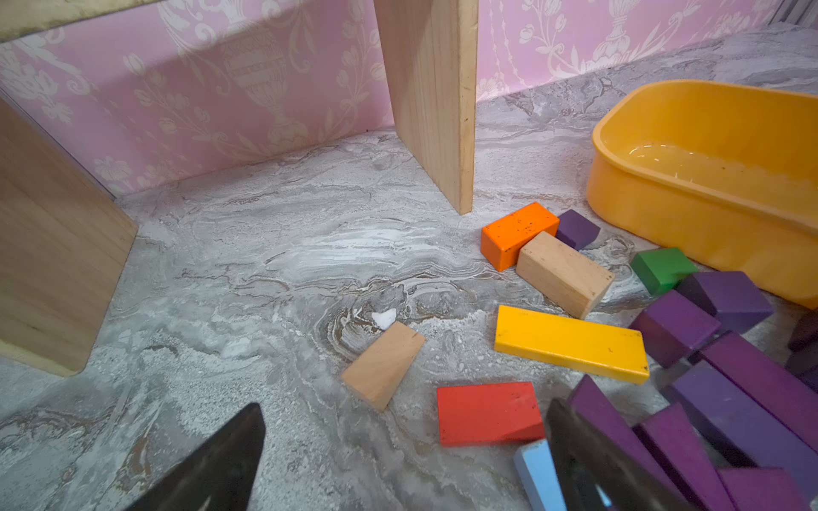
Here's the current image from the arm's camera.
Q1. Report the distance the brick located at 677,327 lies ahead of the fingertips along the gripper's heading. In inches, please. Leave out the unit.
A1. 2.9

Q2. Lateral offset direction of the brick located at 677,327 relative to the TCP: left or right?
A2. right

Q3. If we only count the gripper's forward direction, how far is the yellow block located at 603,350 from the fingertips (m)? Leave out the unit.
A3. 0.076

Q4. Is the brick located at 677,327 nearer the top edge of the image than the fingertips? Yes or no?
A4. Yes.

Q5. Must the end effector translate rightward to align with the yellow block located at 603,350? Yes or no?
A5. Yes.

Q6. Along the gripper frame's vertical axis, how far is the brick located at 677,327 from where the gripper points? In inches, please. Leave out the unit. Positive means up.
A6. -1.2

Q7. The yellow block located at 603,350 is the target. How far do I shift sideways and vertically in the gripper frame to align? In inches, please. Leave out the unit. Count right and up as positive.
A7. [5.0, -2.0]

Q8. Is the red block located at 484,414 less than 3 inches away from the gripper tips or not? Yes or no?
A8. No.

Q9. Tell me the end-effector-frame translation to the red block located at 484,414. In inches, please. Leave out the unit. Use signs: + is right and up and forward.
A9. [1.8, -2.8, 2.0]

